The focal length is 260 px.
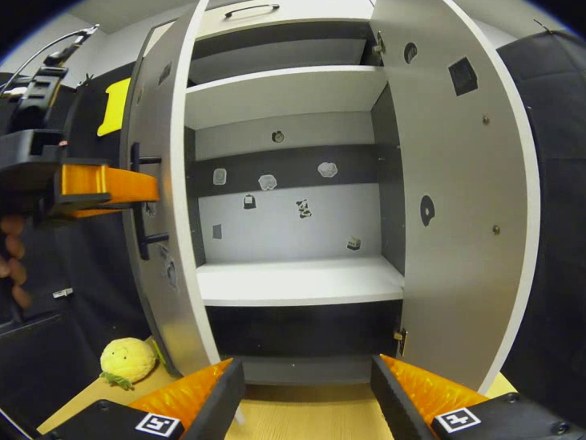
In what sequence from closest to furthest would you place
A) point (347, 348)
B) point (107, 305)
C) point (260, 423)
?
point (260, 423) → point (347, 348) → point (107, 305)

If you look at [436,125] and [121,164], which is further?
[121,164]

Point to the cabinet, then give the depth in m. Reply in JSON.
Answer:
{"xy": [286, 88], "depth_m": 0.479}

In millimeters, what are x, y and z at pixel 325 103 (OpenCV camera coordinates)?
(77, -331, 577)

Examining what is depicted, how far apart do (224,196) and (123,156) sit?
340 mm

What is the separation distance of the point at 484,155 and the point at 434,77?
0.413 feet

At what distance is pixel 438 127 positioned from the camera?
0.23 meters

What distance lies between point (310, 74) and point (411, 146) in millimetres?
253

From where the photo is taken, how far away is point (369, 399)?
41.9 cm

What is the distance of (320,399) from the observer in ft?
1.46

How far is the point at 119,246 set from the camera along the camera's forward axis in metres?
0.88

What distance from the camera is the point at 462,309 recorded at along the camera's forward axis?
0.644ft

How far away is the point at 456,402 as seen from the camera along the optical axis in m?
0.07

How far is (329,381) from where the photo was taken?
410 mm

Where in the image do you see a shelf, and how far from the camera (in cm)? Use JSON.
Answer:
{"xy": [298, 281], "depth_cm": 50.0}

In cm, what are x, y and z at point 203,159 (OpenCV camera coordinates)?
(-25.8, -20.2, 69.5)

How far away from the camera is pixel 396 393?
0.282ft

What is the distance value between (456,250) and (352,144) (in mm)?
501

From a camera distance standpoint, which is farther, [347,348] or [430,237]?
[347,348]
